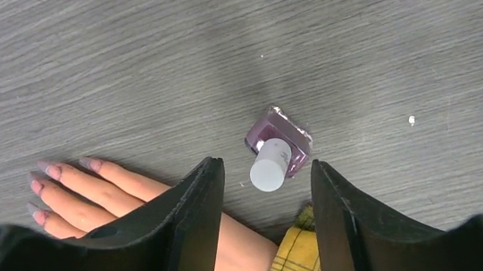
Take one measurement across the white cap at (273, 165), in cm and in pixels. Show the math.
True span ≈ 1.5 cm
Endpoints: (256, 157), (286, 171)
Span in the image = √((286 − 256)² + (171 − 157)²) = 33 px
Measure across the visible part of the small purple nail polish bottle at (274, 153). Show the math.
True span ≈ 3.4 cm
Endpoints: (249, 131), (296, 172)
Span in the image = √((296 − 249)² + (172 − 131)²) = 62 px
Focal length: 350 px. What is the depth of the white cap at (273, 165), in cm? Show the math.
Distance = focal length × true span / span in the image = 350 × 1.5 / 33 = 15.9 cm
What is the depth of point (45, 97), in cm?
23.1
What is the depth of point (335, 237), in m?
0.098
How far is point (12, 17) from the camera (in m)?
0.218
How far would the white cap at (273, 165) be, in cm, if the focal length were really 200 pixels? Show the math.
Distance = focal length × true span / span in the image = 200 × 1.5 / 33 = 9.1 cm
